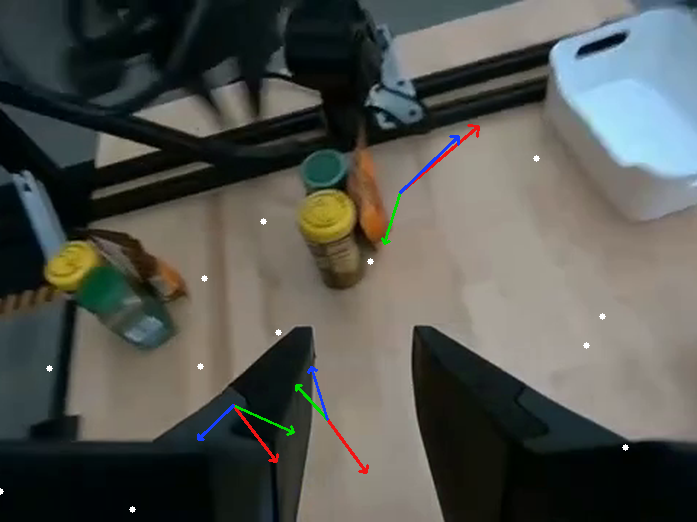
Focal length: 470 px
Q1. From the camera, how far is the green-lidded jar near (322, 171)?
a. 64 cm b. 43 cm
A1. b.

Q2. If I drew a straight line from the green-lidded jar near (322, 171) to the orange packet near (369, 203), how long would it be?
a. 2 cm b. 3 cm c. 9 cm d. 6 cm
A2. d.

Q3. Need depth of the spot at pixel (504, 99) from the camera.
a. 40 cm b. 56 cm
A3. b.

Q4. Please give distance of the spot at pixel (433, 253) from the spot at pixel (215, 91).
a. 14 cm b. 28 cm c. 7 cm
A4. b.

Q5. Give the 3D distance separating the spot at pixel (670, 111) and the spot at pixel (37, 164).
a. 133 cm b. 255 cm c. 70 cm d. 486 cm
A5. c.

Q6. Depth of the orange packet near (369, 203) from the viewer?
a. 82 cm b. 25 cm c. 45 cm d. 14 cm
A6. c.

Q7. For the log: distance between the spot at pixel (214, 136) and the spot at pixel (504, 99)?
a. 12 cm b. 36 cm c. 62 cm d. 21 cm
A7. b.

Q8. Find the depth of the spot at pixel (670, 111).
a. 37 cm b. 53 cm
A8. b.

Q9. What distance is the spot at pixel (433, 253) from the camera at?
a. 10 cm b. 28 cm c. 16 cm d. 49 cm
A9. d.

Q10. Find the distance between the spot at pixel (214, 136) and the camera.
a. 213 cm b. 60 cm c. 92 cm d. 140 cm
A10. b.

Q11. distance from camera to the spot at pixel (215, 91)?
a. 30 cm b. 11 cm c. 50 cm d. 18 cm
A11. a.

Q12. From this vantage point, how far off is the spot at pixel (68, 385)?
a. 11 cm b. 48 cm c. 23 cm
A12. b.

